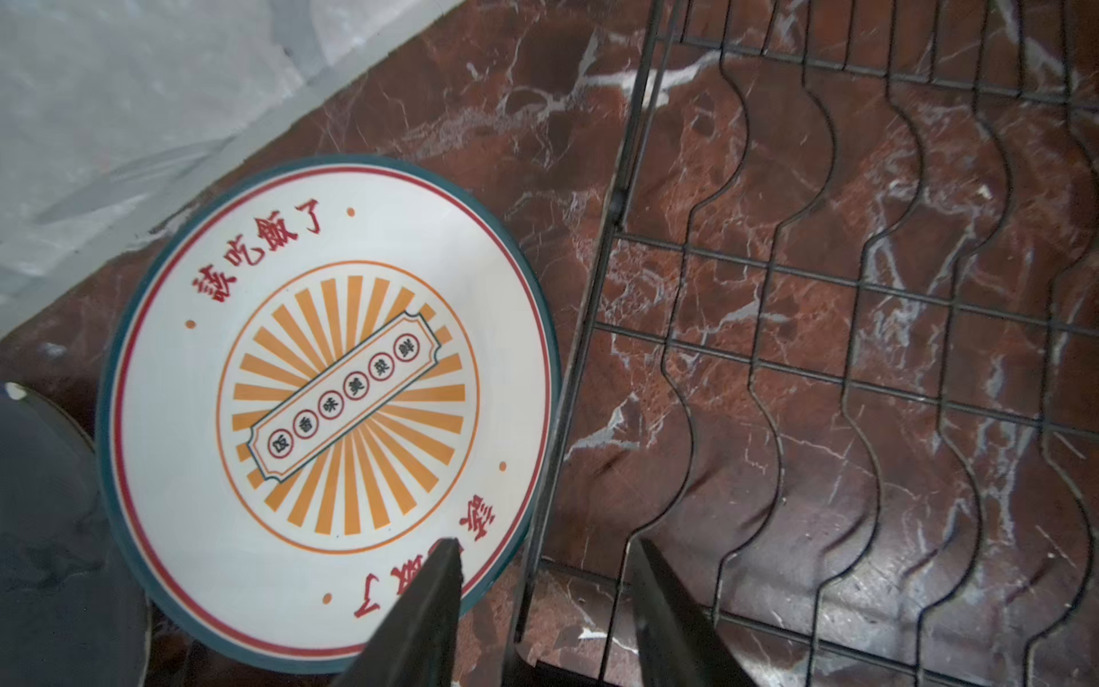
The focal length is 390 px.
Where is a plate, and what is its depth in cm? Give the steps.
Pixel: (333, 375)
Edges: (110, 357), (540, 468)
Size in the image = √((540 − 110)² + (468 − 357)²) = 444 px
Real size ≈ 19.8 cm
Depth = focal length × real size / size in the image = 390 × 19.8 / 444 = 17.4 cm
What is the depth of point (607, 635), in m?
0.17
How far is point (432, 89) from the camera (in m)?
0.21
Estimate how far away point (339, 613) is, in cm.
15.9
